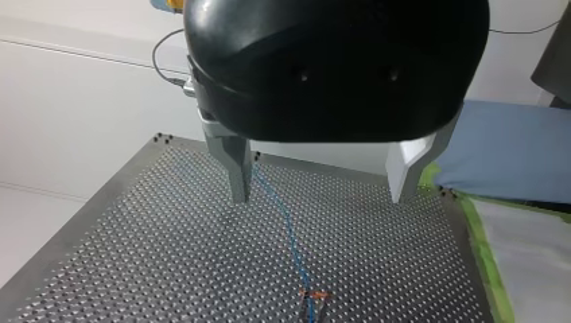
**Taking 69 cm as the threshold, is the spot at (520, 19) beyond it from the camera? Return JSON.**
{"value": true}

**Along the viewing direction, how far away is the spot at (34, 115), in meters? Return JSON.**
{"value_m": 1.688}

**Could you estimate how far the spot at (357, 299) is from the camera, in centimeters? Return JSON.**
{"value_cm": 70.3}

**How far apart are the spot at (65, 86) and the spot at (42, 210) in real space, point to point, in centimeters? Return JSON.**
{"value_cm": 58.7}

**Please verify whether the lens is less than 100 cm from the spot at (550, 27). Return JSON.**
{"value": false}

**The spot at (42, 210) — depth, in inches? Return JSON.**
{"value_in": 71.5}

